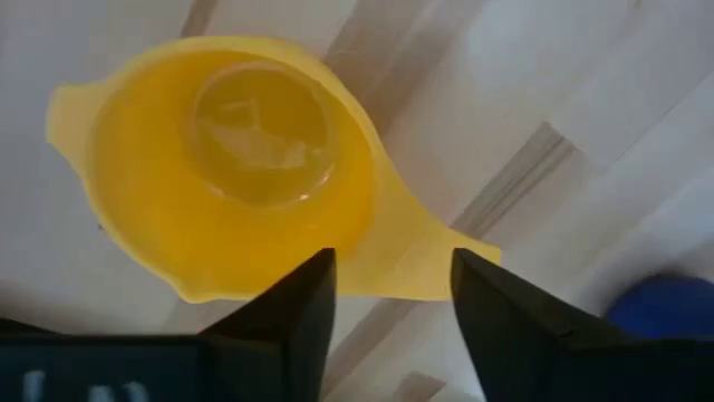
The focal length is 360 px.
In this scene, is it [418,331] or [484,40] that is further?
[418,331]

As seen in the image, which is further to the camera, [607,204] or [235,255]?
[607,204]

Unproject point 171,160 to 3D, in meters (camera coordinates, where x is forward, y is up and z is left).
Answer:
(0.117, 0.014, 0.063)

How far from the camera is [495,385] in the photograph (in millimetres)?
78

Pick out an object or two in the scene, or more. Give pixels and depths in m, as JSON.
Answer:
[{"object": "yellow-orange plastic measuring cup", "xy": [247, 168], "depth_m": 0.134}]

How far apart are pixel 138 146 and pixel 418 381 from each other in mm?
217

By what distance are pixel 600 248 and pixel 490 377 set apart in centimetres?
15.1

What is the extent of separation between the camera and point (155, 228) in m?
0.107

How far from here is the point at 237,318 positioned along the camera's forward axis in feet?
0.207

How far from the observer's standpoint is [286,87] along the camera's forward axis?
12.2 cm

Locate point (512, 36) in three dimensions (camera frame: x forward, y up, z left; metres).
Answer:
(0.133, 0.063, -0.056)

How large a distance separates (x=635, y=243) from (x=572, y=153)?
77 millimetres

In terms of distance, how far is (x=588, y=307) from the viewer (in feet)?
0.709

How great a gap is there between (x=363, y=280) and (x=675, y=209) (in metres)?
0.178

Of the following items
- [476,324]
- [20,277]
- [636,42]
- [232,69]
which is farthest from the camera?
[20,277]

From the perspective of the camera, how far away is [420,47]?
5.19 inches

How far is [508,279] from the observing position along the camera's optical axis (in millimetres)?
82

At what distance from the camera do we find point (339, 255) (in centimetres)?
11.3
